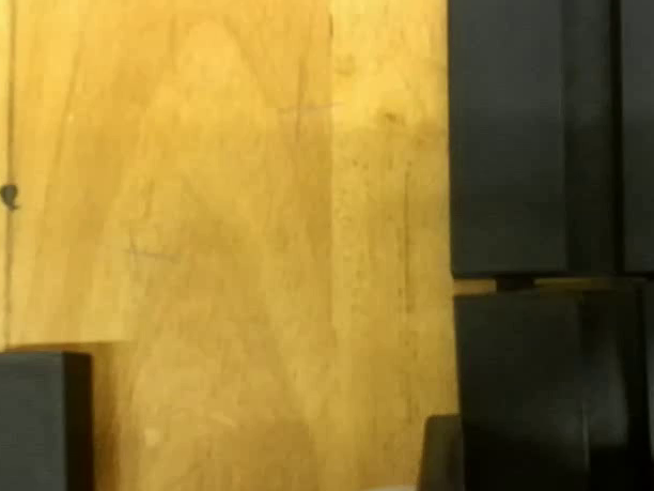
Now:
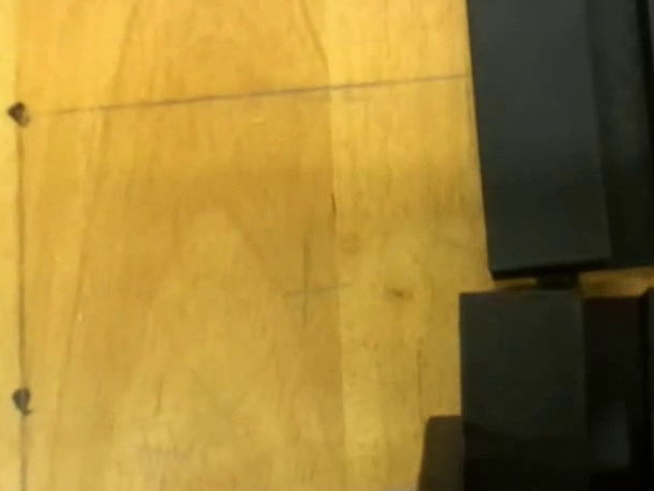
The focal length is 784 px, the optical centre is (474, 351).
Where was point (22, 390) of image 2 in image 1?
[10, 186]
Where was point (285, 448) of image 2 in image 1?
[272, 258]
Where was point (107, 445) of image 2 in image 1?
[94, 245]
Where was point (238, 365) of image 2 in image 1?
[229, 175]
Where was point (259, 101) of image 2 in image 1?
out of view
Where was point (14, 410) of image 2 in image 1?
[0, 204]
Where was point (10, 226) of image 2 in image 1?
[1, 21]
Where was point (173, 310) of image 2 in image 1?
[166, 117]
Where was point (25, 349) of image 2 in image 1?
[13, 145]
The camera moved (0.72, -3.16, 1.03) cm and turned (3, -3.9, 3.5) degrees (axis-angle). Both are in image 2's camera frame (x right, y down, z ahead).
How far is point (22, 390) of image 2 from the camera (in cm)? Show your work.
Same point in image 1: (10, 186)
Lens distortion: small
Corrected for the turn = (10, 186) rotated by (-3, 3.9, -3.5) degrees = (75, 259)
Parallax in y = 259 - 390 = -131 px
Pixels from centre = 259 - 351 = -92 px
Depth = (focal length · move down - pixels from centre · move ahead) / parallax = (784 · (-3.16) - (-92) · 1.03) / (-131) = (-2477.44 - (-94.76)) / (-131) = -2382.68 / (-131) = 18.2 cm
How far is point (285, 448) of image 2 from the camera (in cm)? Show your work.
Same point in image 1: (272, 258)
Lens distortion: small
Corrected for the turn = (272, 258) rotated by (-3, 3.9, -3.5) degrees = (325, 311)
Parallax in y = 311 - 448 = -137 px
Pixels from centre = 311 - 351 = -40 px
Depth = (focal length · move down - pixels from centre · move ahead) / parallax = (784 · (-3.16) - (-40) · 1.03) / (-137) = (-2477.44 - (-41.2)) / (-137) = -2436.24 / (-137) = 17.8 cm
